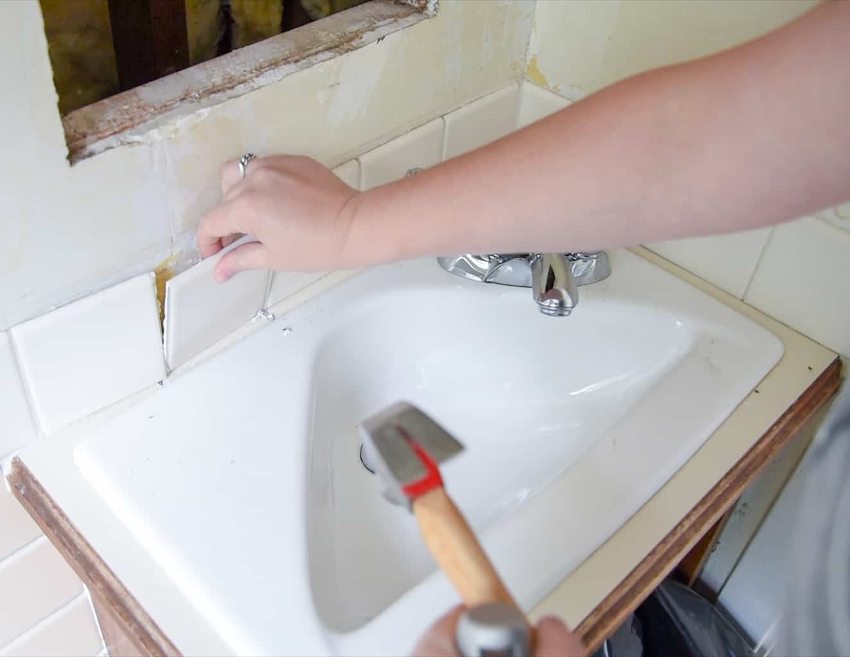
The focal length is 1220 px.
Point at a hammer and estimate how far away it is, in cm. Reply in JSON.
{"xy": [444, 525], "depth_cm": 65.1}
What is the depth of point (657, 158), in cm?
72.6
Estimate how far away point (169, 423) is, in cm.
88.7
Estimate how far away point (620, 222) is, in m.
0.747
